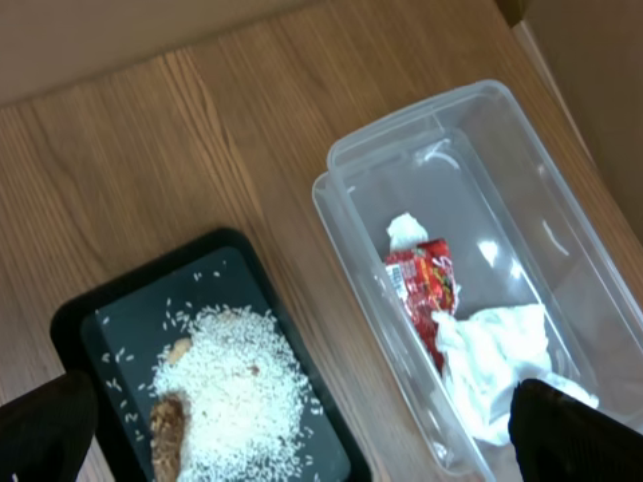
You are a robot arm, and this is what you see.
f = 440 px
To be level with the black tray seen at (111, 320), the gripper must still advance 257 mm.
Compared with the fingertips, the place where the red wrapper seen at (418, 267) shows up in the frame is higher.
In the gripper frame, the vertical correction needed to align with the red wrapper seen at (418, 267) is 129 mm down.
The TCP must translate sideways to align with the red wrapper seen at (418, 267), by 106 mm to the right.
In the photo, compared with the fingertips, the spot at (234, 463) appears lower.
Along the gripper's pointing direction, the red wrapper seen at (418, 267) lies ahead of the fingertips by 287 mm.
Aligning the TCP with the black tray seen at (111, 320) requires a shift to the left.
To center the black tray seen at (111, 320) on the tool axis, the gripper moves 179 mm to the left and 169 mm down.
